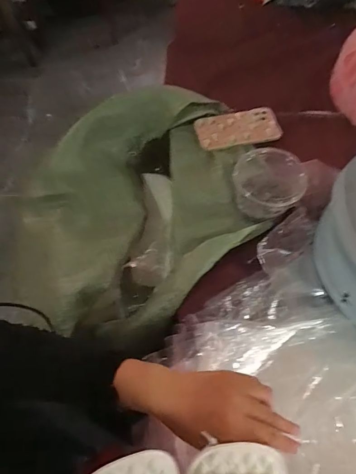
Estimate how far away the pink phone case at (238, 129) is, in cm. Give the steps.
Edges: (196, 136), (278, 122)
Actual size ≈ 16.0 cm
Size in the image = √((278 - 196)² + (136 - 122)²) = 83 px
Focal length ≈ 360 px
Distance from the camera = focal length × actual size / size in the image = 360 × 16.0 / 83 = 69.4 cm
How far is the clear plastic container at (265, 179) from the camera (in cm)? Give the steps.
Edges: (232, 181), (307, 181)
Actual size ≈ 12.7 cm
Size in the image = 307 - 232 = 75 px
Distance from the camera = focal length × actual size / size in the image = 360 × 12.7 / 75 = 61.0 cm
